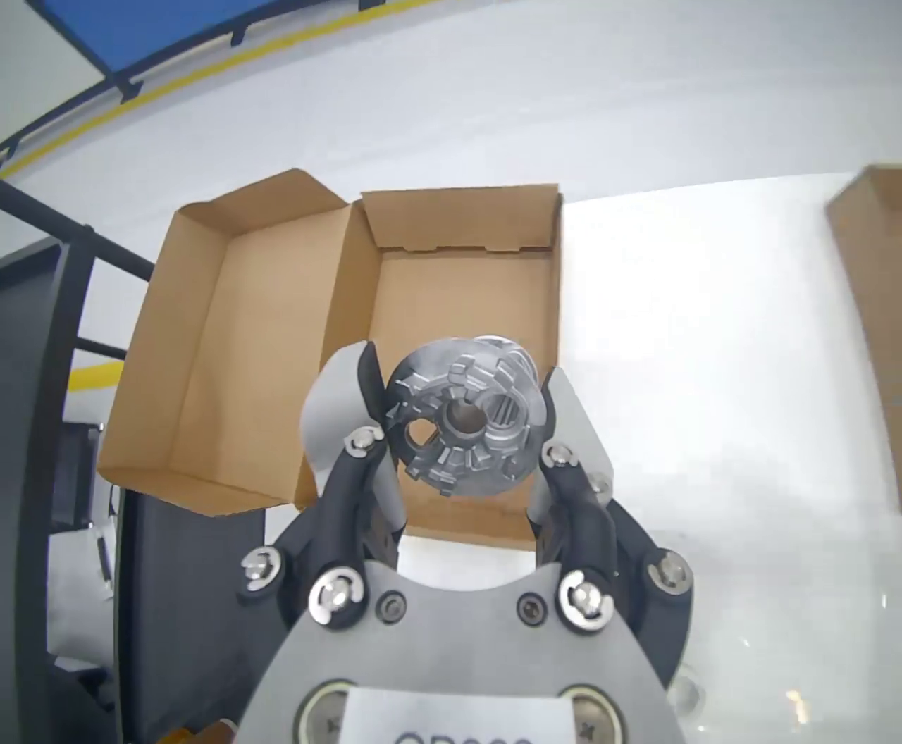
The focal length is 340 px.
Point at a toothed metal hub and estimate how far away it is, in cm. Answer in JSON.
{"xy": [477, 391], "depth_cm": 10.8}
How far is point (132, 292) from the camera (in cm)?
125.6
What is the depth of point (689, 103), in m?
0.92
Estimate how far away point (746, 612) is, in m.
0.26
